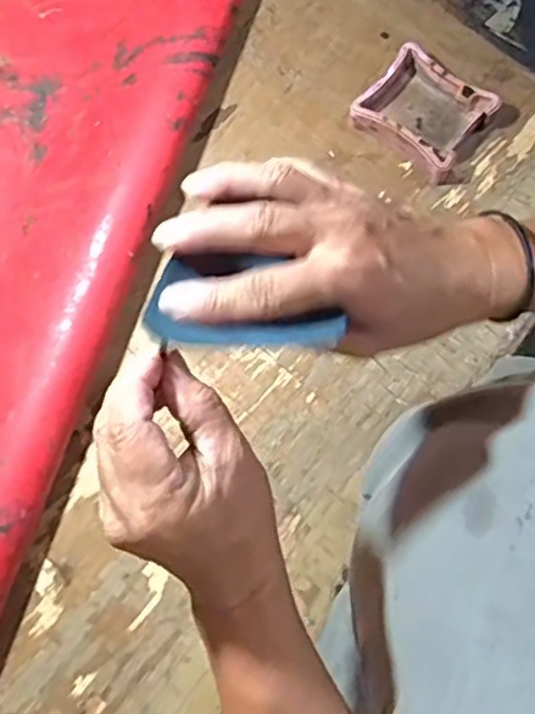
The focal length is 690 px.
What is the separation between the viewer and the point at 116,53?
0.677m

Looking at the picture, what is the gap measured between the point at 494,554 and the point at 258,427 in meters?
0.335

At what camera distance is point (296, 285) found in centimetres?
31.1

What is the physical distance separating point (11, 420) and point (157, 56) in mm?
360

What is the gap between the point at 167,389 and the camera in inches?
13.41

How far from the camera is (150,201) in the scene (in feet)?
2.064

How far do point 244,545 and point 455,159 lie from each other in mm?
456

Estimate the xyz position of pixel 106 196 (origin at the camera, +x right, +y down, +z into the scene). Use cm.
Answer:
(-14.6, -14.8, 62.0)

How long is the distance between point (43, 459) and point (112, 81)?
0.364 m

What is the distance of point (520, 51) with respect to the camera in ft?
2.230

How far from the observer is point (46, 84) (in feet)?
2.283

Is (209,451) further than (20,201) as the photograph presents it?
No

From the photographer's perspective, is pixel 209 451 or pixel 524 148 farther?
pixel 524 148

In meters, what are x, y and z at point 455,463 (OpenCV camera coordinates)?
(0.099, 0.053, 0.373)

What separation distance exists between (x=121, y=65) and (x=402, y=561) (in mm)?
540

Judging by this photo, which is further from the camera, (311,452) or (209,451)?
(311,452)

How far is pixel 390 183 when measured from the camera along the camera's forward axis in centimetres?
67.3

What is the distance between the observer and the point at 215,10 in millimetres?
653

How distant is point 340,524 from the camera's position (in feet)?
2.022

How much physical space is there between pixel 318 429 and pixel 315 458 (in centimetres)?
2.4

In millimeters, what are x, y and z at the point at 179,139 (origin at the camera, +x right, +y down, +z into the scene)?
(-85, -211, 642)
